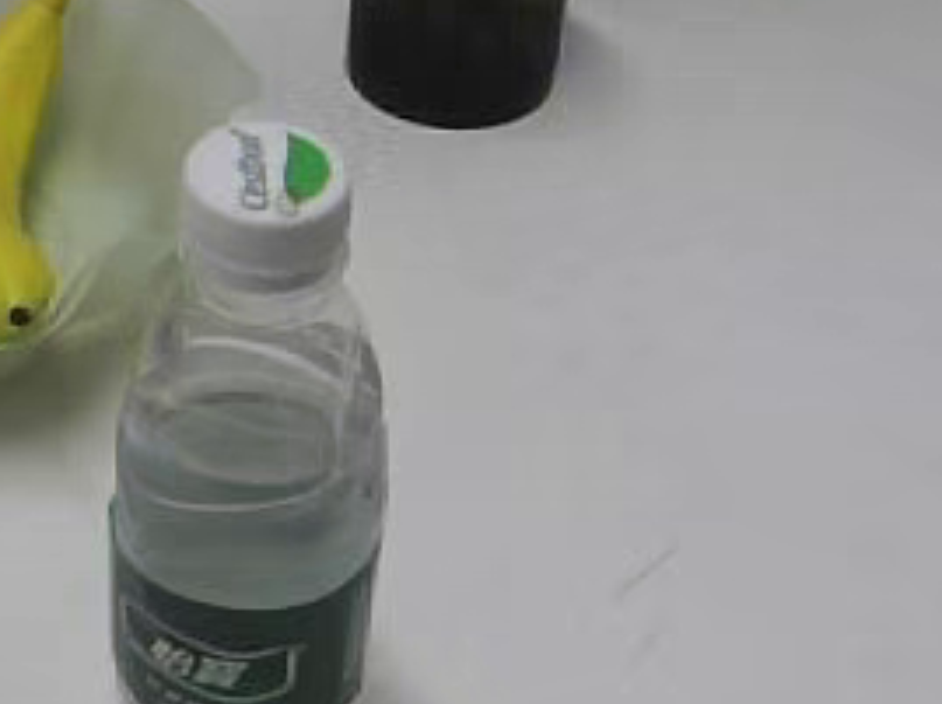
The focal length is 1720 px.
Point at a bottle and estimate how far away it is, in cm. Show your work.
Location: (253, 443)
Endpoints: (117, 462), (383, 462)
Span in pixels = 383 − 117 = 266 px
True span ≈ 5.4 cm
Distance = focal length × true span ÷ span in pixels = 1720 × 5.4 ÷ 266 = 34.9 cm
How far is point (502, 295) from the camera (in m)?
0.55
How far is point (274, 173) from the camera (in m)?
0.31
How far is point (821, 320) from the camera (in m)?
0.55
